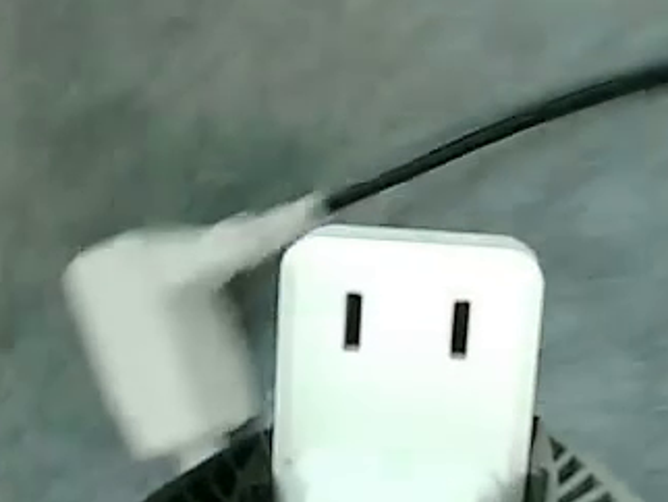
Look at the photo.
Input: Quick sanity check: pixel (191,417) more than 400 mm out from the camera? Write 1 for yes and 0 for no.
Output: 0
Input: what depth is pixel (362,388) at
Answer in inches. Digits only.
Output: 4.5
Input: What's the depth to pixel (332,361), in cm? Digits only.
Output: 11.5
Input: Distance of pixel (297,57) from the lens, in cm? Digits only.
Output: 21.6
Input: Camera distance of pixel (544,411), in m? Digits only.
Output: 0.189
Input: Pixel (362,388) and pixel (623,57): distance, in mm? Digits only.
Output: 101
